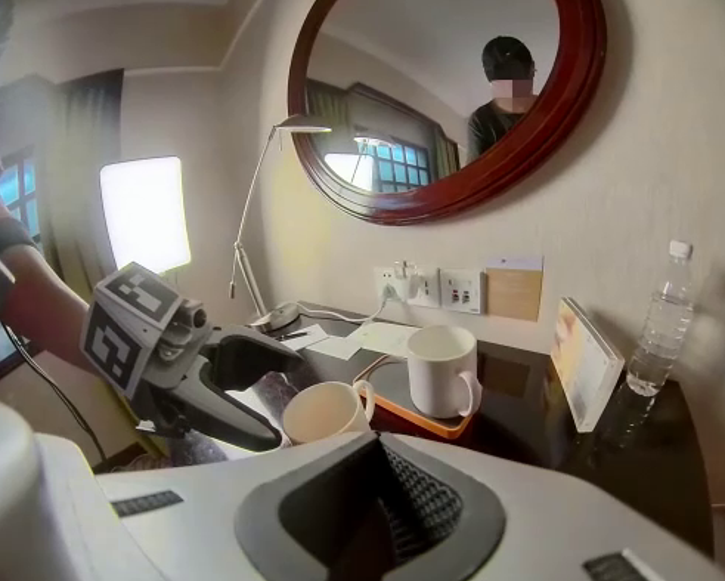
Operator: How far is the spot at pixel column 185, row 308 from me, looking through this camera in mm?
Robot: 171
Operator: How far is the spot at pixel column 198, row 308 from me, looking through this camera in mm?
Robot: 181
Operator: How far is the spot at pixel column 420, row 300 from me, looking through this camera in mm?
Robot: 504
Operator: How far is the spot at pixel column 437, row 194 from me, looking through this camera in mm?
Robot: 385
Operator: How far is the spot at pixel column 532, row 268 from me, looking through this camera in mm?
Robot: 318
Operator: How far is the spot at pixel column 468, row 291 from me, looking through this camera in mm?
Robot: 412
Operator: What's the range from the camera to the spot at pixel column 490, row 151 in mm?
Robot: 298
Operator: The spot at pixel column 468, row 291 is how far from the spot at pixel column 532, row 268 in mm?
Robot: 129
